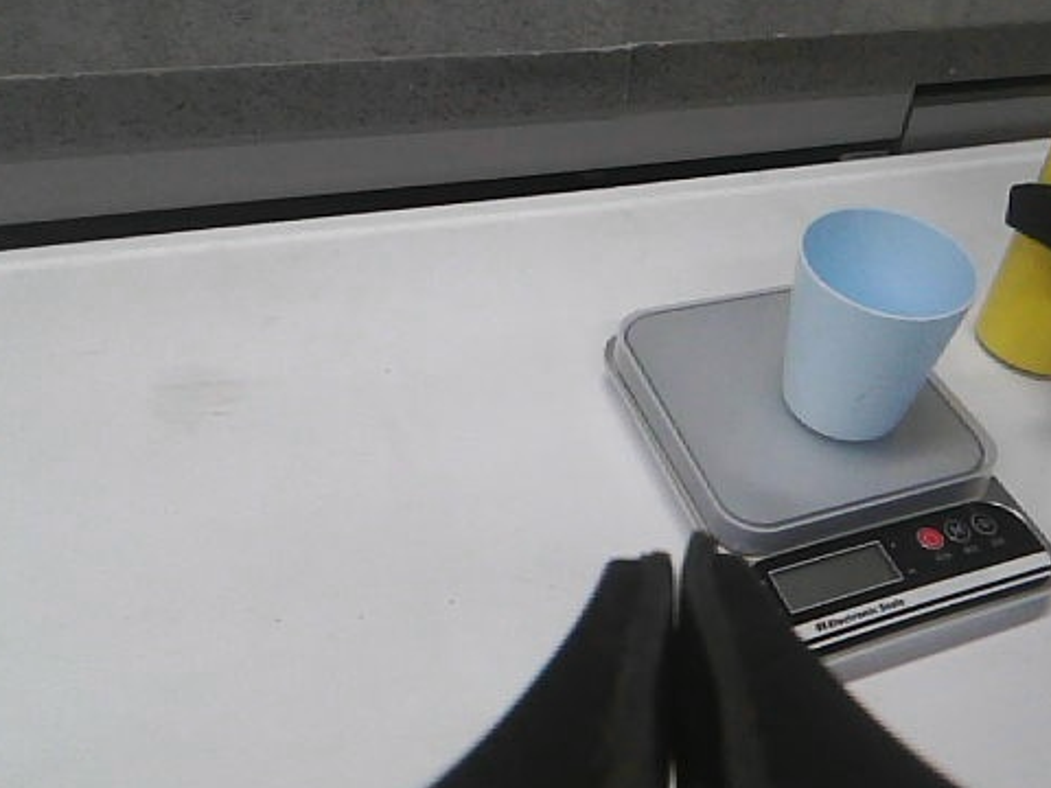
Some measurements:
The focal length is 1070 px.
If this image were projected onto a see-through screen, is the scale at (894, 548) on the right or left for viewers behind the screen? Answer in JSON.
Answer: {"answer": "left"}
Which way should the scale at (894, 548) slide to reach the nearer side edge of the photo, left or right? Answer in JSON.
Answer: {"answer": "right"}
